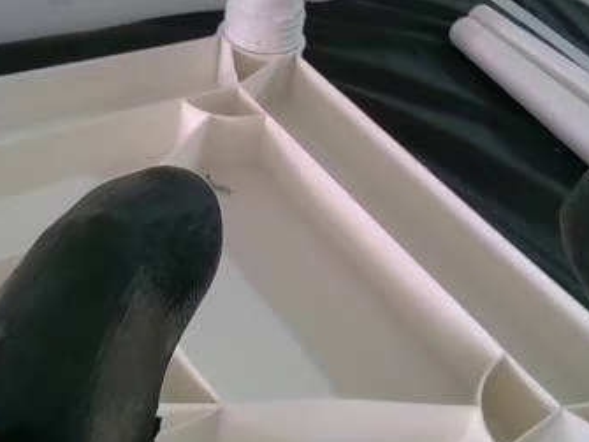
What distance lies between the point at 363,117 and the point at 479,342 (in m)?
0.15

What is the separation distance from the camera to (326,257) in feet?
1.14

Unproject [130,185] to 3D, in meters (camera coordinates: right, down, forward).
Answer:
(-0.020, -0.004, 0.090)

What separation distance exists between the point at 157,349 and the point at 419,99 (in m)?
0.44

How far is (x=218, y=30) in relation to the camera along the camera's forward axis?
0.43m

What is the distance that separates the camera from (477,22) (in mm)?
547

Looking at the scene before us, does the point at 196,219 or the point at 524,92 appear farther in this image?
the point at 524,92

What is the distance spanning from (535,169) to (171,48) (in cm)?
23.3

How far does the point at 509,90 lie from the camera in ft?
1.62

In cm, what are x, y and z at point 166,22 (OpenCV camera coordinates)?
(-7.9, -12.3, 43.8)

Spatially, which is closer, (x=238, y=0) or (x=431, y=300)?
(x=431, y=300)

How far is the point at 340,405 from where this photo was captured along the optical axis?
0.28 meters

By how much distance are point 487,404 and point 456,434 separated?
0.02 m

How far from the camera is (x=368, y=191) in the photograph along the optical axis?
1.255ft

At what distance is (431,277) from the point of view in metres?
0.34

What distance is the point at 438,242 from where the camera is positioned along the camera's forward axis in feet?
1.16

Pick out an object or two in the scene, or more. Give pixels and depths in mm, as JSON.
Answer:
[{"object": "ribbed underside", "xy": [347, 254], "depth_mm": 348}]

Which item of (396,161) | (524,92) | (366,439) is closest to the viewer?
(366,439)
